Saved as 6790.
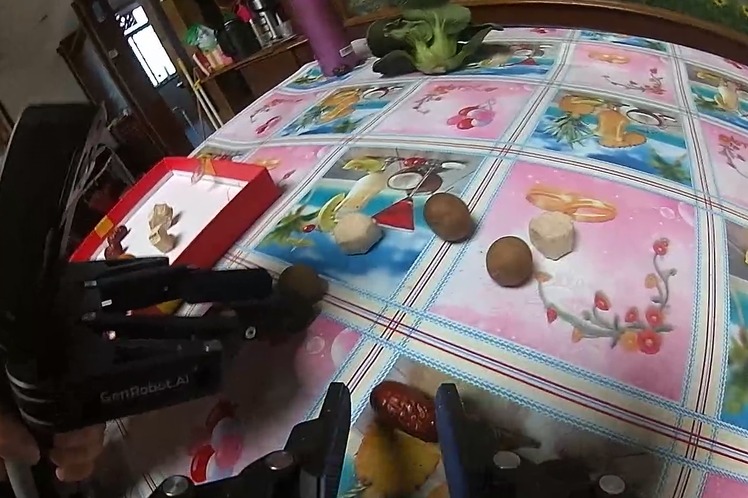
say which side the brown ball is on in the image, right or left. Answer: Right.
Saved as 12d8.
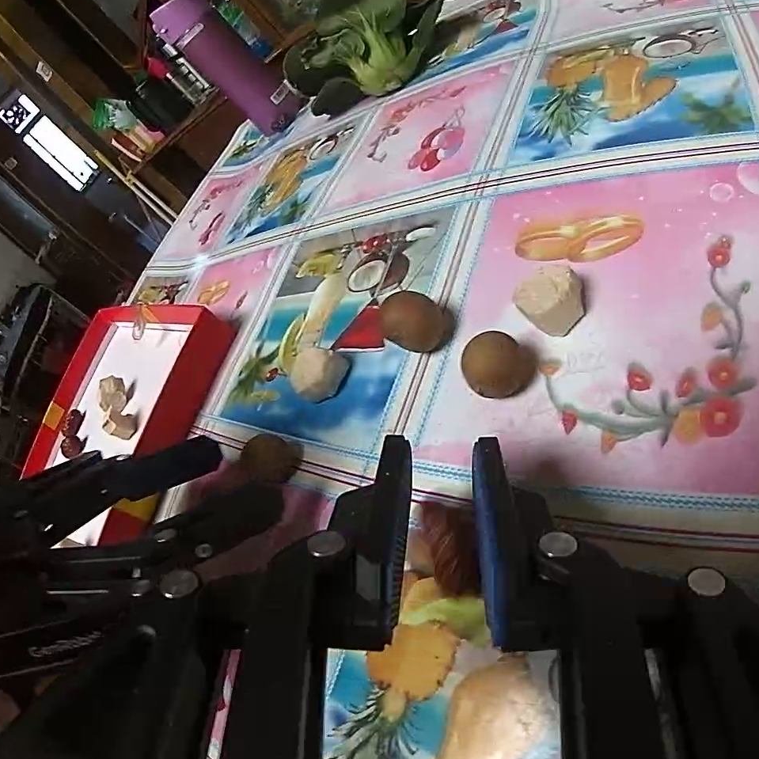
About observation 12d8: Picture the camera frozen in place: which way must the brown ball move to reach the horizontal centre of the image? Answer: Left.
